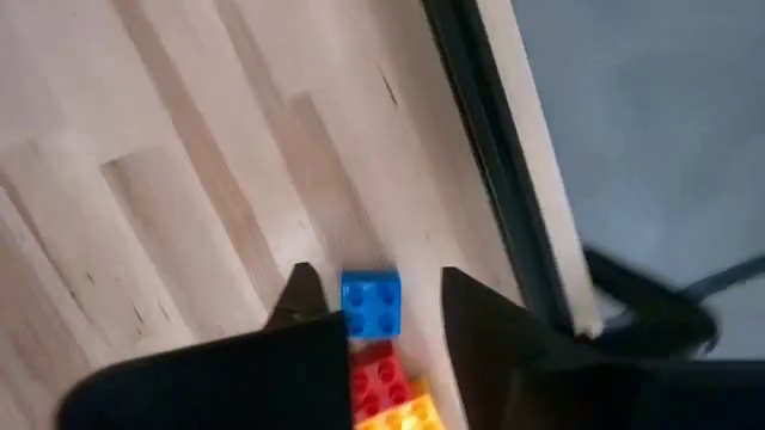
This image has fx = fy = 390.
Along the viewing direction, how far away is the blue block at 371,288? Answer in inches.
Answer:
8.0 inches
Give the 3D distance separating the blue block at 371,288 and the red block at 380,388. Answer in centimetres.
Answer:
5.8 centimetres
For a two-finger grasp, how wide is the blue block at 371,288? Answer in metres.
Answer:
0.030 metres
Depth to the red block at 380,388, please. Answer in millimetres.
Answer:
213 millimetres
